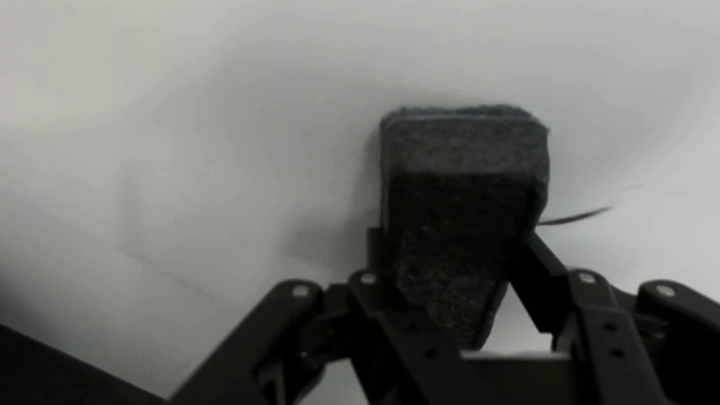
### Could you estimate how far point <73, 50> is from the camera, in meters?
About 0.18 m from the camera.

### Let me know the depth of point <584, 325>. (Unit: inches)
Estimated at 4 in.

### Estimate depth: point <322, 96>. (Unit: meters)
Roughly 0.16 m.

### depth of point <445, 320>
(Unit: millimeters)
Roughly 165 mm from the viewpoint.

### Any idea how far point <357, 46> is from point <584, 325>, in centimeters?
I'd say 10 cm.

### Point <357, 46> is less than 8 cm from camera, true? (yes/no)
No

